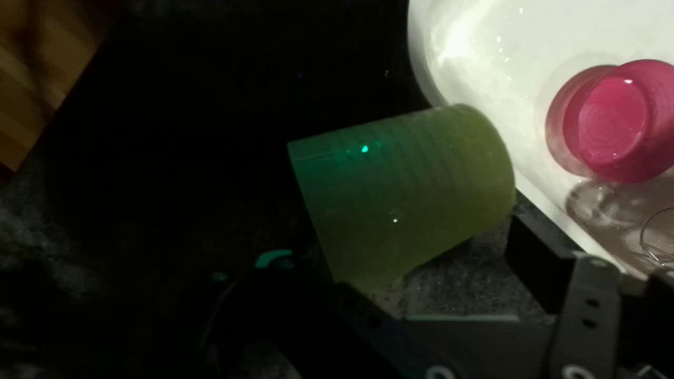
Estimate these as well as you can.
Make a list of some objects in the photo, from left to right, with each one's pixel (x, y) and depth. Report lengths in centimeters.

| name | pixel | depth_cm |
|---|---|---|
| white sink | [507, 60] | 39.9 |
| pink plastic cup | [620, 124] | 41.7 |

